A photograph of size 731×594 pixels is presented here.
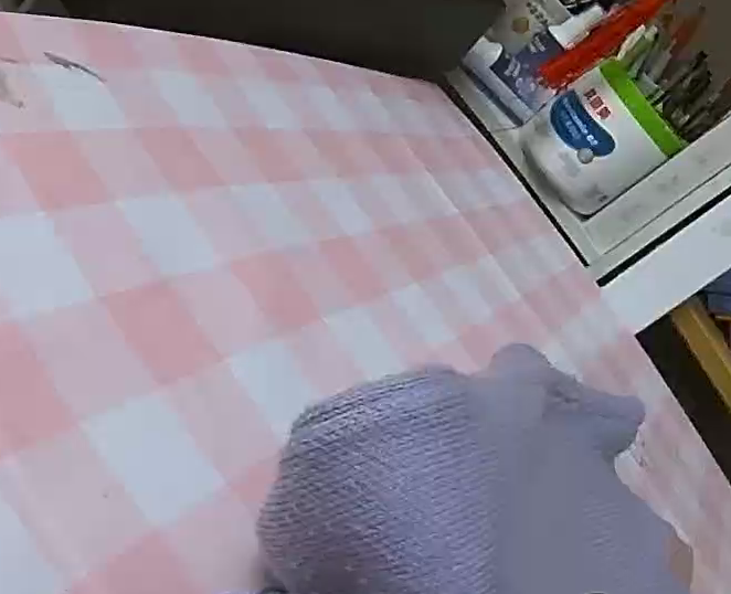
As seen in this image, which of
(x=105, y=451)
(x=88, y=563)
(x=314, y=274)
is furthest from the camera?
(x=314, y=274)

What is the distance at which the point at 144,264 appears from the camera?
204mm

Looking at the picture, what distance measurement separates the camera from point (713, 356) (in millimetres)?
538

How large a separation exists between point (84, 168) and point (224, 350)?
0.205 feet

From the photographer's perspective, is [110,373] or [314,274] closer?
[110,373]

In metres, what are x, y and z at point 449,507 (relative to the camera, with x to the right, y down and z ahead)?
(0.014, 0.035, 0.135)

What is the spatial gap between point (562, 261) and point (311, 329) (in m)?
0.30

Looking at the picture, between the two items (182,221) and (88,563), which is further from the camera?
(182,221)

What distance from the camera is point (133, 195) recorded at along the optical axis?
219 mm

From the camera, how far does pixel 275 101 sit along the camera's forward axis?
329 millimetres

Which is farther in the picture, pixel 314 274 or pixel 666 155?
pixel 666 155

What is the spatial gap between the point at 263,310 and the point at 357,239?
3.25 inches

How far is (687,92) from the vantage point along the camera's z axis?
0.69 meters

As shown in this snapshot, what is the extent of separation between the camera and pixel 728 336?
0.60 meters

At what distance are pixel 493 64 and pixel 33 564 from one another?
58.8 centimetres

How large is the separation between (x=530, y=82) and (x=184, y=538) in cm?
56.0

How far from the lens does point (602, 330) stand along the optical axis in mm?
483

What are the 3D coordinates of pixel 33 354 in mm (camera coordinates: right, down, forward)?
(-68, 10, 159)

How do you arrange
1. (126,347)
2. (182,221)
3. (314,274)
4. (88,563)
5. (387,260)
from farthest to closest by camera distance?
1. (387,260)
2. (314,274)
3. (182,221)
4. (126,347)
5. (88,563)

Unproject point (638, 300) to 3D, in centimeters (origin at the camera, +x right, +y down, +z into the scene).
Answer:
(18.3, 0.0, 53.4)

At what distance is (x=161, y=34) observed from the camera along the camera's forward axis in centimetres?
29.0

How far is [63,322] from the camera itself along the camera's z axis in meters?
0.17

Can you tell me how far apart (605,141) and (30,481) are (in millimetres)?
523
